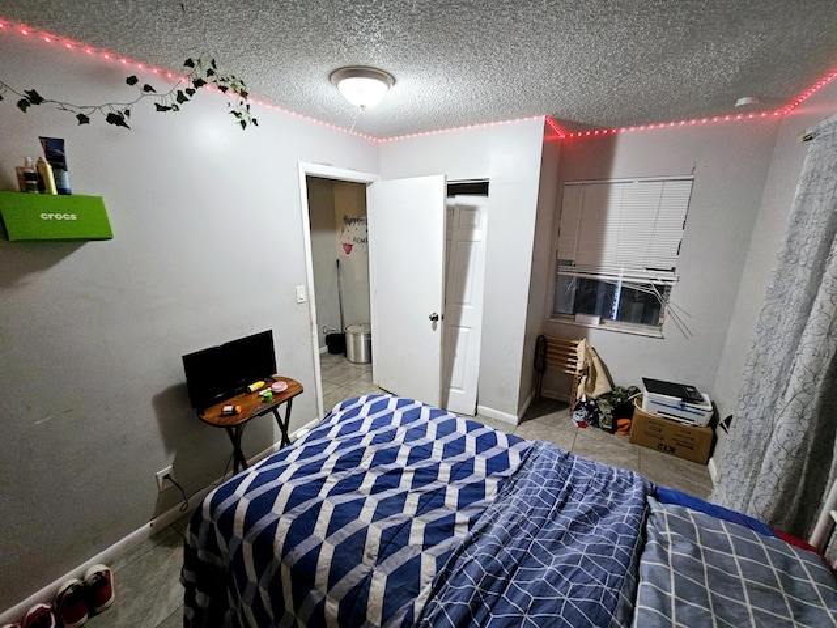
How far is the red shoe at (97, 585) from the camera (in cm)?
142.1
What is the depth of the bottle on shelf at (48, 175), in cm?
122.2
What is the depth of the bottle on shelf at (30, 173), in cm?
119.3
